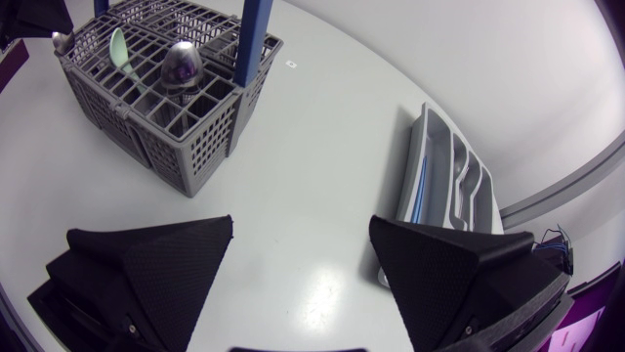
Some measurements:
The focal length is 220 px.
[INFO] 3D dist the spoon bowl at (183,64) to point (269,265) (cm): 20.1
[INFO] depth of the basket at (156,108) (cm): 11.8
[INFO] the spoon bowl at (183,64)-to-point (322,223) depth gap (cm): 14.6
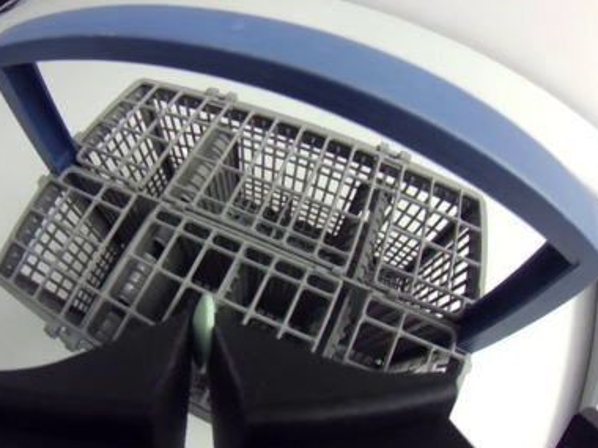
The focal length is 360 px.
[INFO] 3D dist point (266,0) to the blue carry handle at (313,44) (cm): 49.7
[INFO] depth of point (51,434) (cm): 3.0
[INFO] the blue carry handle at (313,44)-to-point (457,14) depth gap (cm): 37.8
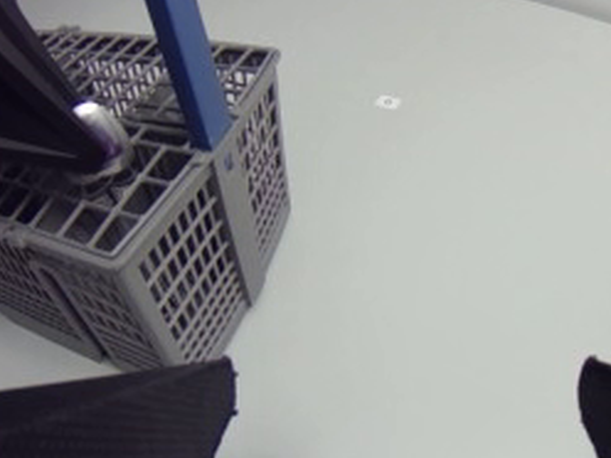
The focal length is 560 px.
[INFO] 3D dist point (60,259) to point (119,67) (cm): 12.4
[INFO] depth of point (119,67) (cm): 28.4
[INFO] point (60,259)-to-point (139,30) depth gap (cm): 36.5
